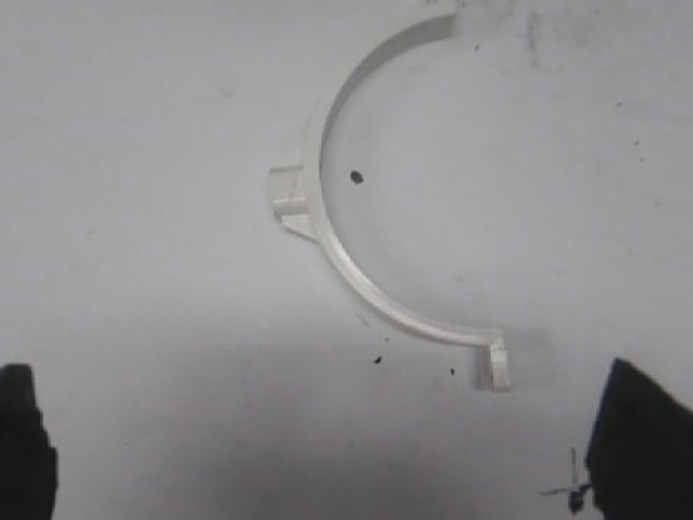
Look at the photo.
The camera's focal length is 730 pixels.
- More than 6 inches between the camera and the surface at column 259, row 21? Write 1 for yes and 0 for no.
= 1
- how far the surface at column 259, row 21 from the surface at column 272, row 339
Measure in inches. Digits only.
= 4.7
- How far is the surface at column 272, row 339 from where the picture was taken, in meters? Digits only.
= 0.257
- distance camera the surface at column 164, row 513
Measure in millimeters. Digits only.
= 248
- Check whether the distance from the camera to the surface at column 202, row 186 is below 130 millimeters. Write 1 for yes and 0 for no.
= 0
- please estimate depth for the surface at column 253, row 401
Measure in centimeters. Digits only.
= 25.4
